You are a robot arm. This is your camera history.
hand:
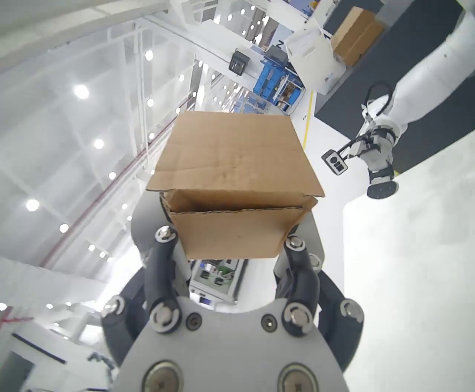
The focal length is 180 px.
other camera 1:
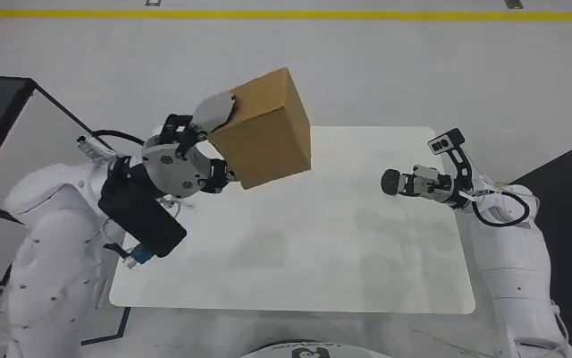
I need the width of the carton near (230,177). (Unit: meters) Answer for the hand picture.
0.086 m.
